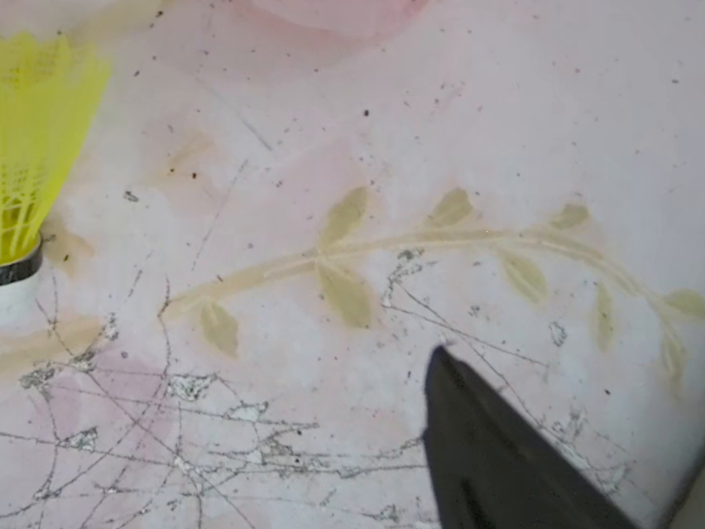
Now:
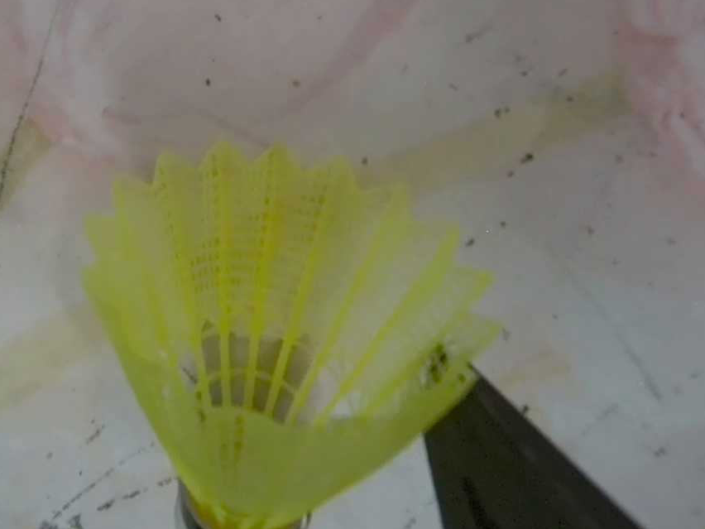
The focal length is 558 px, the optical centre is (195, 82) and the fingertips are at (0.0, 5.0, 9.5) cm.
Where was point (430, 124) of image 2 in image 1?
[96, 2]
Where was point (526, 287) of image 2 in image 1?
[176, 95]
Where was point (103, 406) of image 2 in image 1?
out of view
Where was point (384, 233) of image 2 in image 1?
[80, 77]
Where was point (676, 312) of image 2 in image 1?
[267, 93]
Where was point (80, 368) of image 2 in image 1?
out of view
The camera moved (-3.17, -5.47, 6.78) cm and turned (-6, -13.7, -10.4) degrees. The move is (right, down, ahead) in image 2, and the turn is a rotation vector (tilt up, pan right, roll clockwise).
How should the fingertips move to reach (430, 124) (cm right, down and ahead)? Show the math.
Same point in image 1: (96, 2)
Lens distortion: small
Without the rotation = (96, 2) rotated by (6, 13.7, 10.4) degrees = (251, -62)
Disparity in y = -62 − 124 = -186 px
Pixels from centre = -62 − 82 = -144 px
Depth = (focal length × move down − pixels from centre × move ahead) / disparity = (558 × (-5.47) − (-144) × 6.78) / (-186) = (-3052.26 − (-976.32)) / (-186) = -2075.94 / (-186) = 11.2 cm
Right of the camera = (x − centre x) × depth / focal length = (430 − 195) × 11.2 / 558 = 4.7 cm
Down from the camera = (y − centre y) × depth / focal length = (124 − 82) × 11.2 / 558 = 0.8 cm
From the fingertips = (right, down, depth) − fingertips = (4.7, 0.8, 11.2) − (0.0, 5.0, 9.5) = (4.7, -4.2, 1.7) cm
Between the fingers? no
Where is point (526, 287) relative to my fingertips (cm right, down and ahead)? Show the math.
Same point in image 1: (176, 95)
Lens distortion: small
Without the rotation = (176, 95) rotated by (6, 13.7, 10.4) degrees = (314, 45)
Disparity in y = 45 − 287 = -242 px
Pixels from centre = 45 − 82 = -37 px
Depth = (focal length × move down − pixels from centre × move ahead) / disparity = (558 × (-5.47) − (-37) × 6.78) / (-242) = (-3052.26 − (-250.86)) / (-242) = -2801.4 / (-242) = 11.6 cm
Right of the camera ≈ 6.9 cm
Down from the camera ≈ 4.0 cm
From the fingertips = (right, down, depth) − fingertips = (6.9, 4.0, 11.6) − (0.0, 5.0, 9.5) = (6.9, -1.0, 2.1) cm
Between the fingers? no
